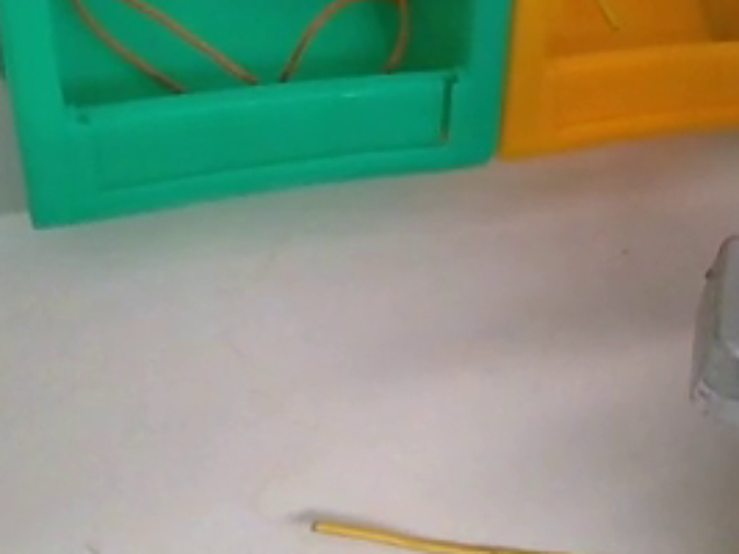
Between pixel 737,162 and pixel 261,486, which is at greater depth?
=> pixel 737,162
Between pixel 723,62 and pixel 225,126, which is at greater depth?
=> pixel 723,62
If I'm looking through this camera, how far away is pixel 687,439? Use millimetres. Digits only.
=> 322
please estimate depth for pixel 264,239
Use millimetres. Digits only.
=> 308
distance from camera to pixel 455,67? Use millimetres. Digits only.
=> 284
